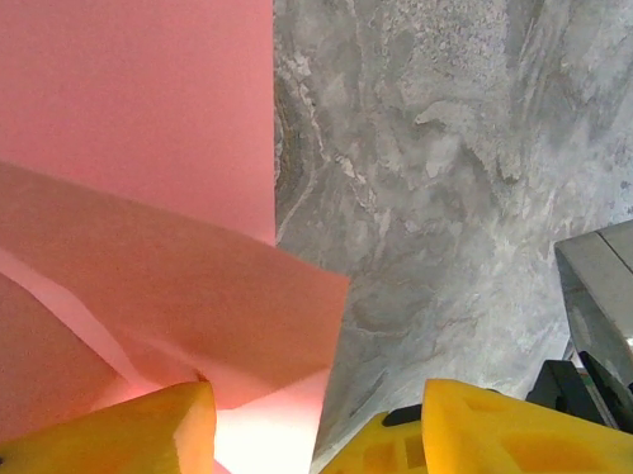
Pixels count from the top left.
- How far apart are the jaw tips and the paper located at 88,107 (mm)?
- 65 mm.
